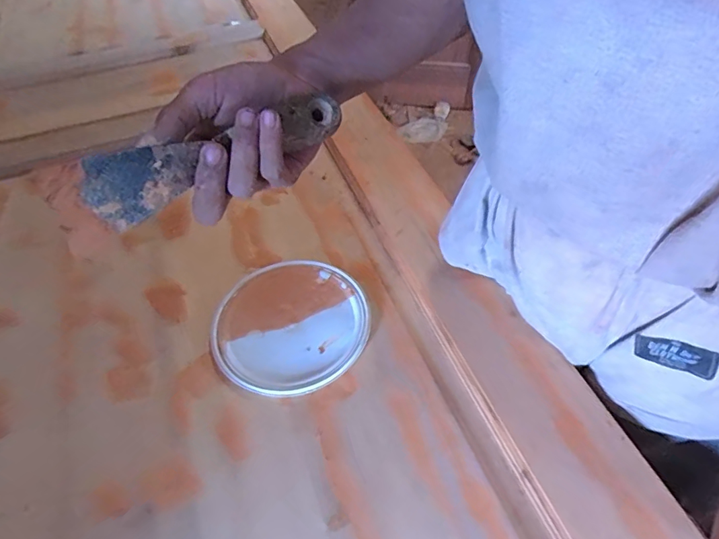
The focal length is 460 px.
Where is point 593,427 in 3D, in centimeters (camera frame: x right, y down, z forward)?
(22.2, 14.9, 43.8)

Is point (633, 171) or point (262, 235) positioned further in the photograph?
point (262, 235)

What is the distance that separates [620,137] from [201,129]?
0.239 metres

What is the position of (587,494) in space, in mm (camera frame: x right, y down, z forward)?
(194, 192, 394)

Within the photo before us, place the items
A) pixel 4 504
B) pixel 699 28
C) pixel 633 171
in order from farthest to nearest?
pixel 4 504 → pixel 633 171 → pixel 699 28

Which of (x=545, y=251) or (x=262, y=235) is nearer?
(x=545, y=251)

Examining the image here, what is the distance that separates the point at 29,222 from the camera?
0.713 meters

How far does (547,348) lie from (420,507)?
211 millimetres

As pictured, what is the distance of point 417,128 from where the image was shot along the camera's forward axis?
229.7cm

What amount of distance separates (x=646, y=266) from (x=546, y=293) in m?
0.121

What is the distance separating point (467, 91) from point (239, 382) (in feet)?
7.624

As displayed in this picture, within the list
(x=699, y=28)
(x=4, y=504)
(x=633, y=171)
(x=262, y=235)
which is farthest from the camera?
(x=262, y=235)

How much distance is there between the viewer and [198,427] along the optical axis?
18.19 inches

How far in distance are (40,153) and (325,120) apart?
2.277 ft

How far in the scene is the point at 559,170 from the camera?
27.4 centimetres

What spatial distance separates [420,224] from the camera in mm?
615

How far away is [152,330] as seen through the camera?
54.6 cm

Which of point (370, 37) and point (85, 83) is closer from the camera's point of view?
point (370, 37)

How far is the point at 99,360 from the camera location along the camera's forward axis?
0.515 m

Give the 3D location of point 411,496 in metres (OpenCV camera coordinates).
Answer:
(0.046, 0.204, 0.414)

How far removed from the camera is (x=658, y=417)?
0.433m

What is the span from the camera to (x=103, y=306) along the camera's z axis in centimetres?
56.6

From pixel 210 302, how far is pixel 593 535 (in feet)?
1.502
